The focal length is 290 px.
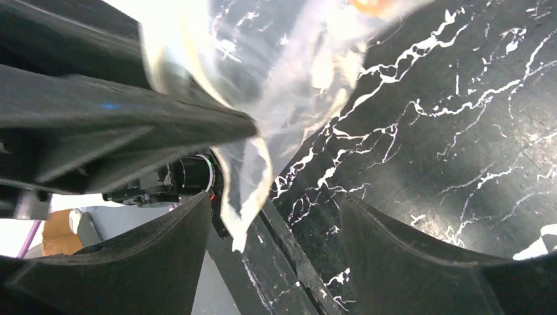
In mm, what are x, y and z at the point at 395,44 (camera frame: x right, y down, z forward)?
(117, -116, 283)

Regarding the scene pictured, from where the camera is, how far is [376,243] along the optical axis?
0.090 meters

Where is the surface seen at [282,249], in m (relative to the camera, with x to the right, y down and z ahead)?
(0.004, 0.115, 0.367)

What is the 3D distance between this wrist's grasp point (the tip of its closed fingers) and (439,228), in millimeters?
187

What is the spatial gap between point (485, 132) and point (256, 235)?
0.946ft

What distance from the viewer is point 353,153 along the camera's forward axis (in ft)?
1.013

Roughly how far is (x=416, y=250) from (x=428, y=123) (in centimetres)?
22.5

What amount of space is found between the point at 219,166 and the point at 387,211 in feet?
0.816

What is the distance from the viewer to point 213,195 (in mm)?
430

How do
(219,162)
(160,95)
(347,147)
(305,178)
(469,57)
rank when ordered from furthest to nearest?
1. (219,162)
2. (305,178)
3. (347,147)
4. (469,57)
5. (160,95)

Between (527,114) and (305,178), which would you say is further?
(305,178)

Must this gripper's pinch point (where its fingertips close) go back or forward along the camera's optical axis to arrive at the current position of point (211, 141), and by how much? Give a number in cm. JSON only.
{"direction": "back", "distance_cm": 3.5}

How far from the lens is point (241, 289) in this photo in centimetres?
40.5

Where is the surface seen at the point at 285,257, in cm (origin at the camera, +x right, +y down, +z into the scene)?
(0.8, 12.4, 36.4)

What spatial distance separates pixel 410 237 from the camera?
86 mm

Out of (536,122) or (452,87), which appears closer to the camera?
(536,122)

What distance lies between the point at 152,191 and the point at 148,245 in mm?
285

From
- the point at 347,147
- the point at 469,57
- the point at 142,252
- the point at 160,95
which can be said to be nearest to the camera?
the point at 142,252

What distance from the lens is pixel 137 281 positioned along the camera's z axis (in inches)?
2.72

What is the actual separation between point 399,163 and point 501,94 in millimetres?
99

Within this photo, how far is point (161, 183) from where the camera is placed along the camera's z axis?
0.348 meters

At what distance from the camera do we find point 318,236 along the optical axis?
1.091 ft

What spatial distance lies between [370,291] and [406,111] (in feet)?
0.725

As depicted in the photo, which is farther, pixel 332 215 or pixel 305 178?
pixel 305 178

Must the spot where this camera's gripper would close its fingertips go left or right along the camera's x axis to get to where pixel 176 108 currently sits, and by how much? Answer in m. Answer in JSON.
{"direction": "left", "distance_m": 0.033}

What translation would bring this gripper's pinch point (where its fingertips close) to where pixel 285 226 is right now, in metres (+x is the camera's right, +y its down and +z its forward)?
(0.010, 0.066, 0.214)

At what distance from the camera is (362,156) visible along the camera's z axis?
302 mm
